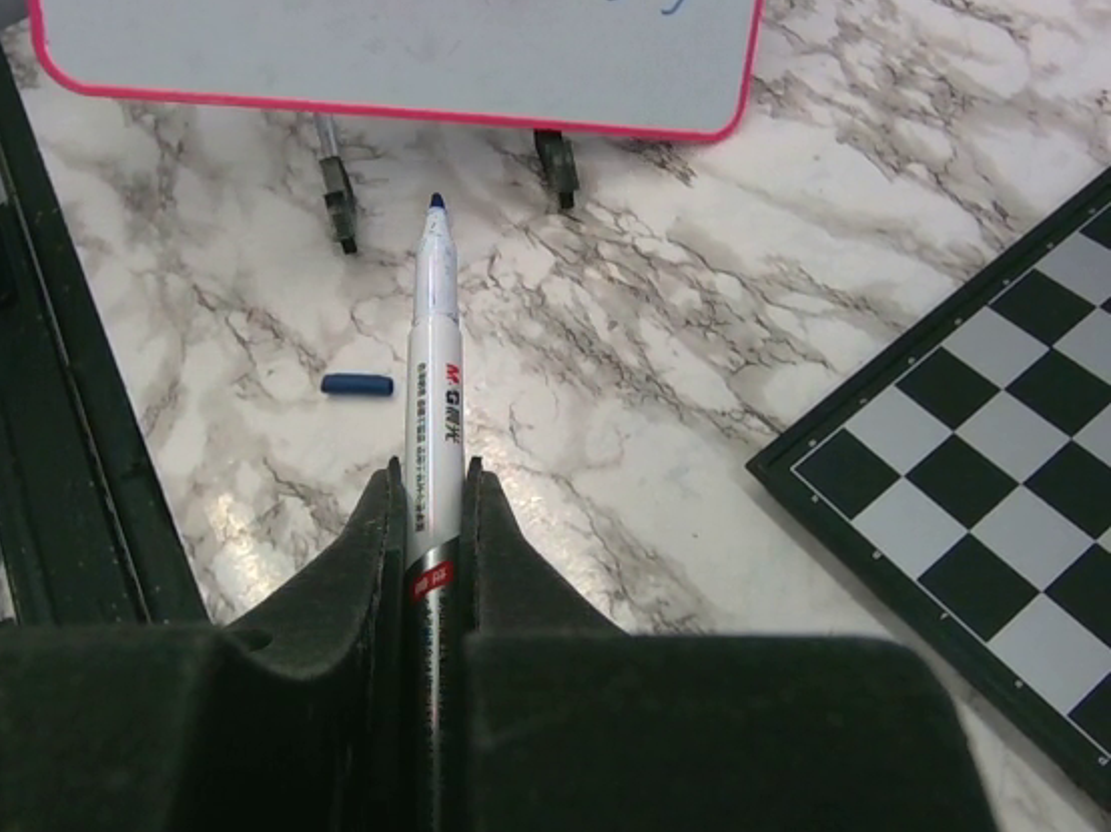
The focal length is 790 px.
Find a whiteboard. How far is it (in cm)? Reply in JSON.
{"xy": [538, 15], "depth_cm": 44.4}
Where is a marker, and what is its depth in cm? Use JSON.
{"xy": [436, 409], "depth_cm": 13.4}
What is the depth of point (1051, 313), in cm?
39.7
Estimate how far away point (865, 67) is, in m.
0.53
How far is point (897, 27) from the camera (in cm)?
54.5
